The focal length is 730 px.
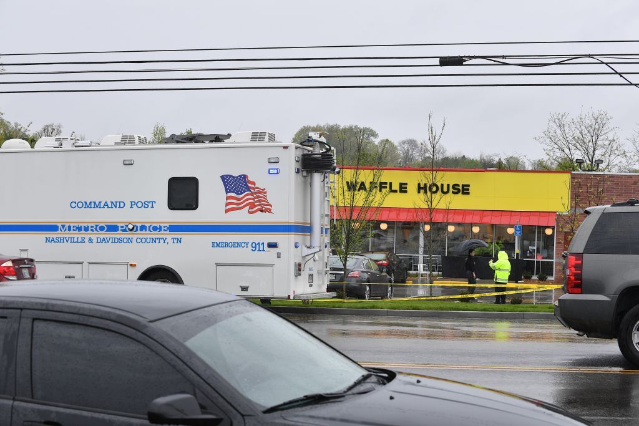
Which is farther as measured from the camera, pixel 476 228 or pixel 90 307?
pixel 476 228

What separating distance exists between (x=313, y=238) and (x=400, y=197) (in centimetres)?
2408

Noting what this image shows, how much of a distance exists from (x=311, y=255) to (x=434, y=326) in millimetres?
2883

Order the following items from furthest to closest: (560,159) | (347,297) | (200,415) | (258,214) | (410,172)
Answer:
(560,159), (410,172), (347,297), (258,214), (200,415)

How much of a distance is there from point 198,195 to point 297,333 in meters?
10.3

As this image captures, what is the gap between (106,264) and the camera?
48.3 feet

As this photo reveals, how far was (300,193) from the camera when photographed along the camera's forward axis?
1434 centimetres

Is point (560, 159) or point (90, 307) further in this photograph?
point (560, 159)

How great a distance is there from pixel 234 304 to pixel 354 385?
0.81m

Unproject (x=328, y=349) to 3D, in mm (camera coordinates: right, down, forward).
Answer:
(55, 826, 4434)

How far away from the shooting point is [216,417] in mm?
3189

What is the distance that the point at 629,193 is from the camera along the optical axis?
34125mm

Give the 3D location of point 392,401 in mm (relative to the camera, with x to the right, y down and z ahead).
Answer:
(363, 943, 3658)

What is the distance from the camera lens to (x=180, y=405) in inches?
122

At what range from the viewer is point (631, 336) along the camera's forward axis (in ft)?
31.4

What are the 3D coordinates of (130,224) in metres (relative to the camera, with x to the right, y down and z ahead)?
(-3.77, 0.22, 14.61)

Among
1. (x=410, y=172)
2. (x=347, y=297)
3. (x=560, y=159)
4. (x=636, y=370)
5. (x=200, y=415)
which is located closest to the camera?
(x=200, y=415)

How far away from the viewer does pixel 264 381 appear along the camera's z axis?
359cm

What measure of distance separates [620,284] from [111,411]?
7.92 m

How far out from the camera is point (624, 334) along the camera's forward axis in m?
9.57

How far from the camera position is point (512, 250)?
38281 mm

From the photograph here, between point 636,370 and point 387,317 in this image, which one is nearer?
point 636,370

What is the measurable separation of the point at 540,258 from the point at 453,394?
3541cm
